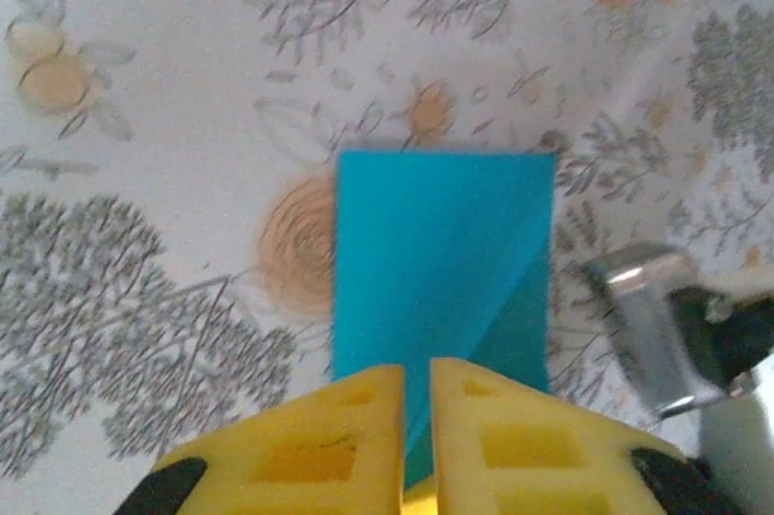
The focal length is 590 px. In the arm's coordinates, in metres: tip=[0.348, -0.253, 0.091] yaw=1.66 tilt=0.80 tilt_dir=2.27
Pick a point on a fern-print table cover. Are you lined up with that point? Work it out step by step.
Fern-print table cover: pixel (181, 8)
Spot straight below the gripper: (234, 305)
Offset right in the image ≈ -0.013 m
Offset up in the image ≈ 0.073 m
Image right, in the arm's axes = (cos(yaw), sin(yaw)) = (cos(1.66), sin(1.66)) = (-0.089, 0.996)
Image up, in the arm's axes = (-sin(yaw), cos(yaw)) = (-0.996, -0.089)
Move = offset right · image right + offset up · image up = -0.013 · (-0.089, 0.996) + 0.073 · (-0.996, -0.089) = (-0.072, -0.019) m
New position = tip + move = (0.348, -0.253) + (-0.072, -0.019) = (0.276, -0.272) m
Length of the move = √((-0.072)² + (-0.019)²) = 0.074 m
Lined up (within 0.02 m)? 0.074 ≥ 0.02, so no
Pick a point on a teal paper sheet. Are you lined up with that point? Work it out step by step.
Teal paper sheet: pixel (441, 233)
Spot straight below the gripper: (234, 305)
Offset right in the image ≈ 0.065 m
Offset up in the image ≈ 0.013 m
Image right, in the arm's axes = (cos(yaw), sin(yaw)) = (cos(1.66), sin(1.66)) = (-0.089, 0.996)
Image up, in the arm's axes = (-sin(yaw), cos(yaw)) = (-0.996, -0.089)
Move = offset right · image right + offset up · image up = 0.065 · (-0.089, 0.996) + 0.013 · (-0.996, -0.089) = (-0.019, 0.064) m
New position = tip + move = (0.348, -0.253) + (-0.019, 0.064) = (0.329, -0.189) m
Length of the move = √((-0.019)² + 0.064²) = 0.067 m
Lined up (within 0.02 m)? 0.067 ≥ 0.02, so no
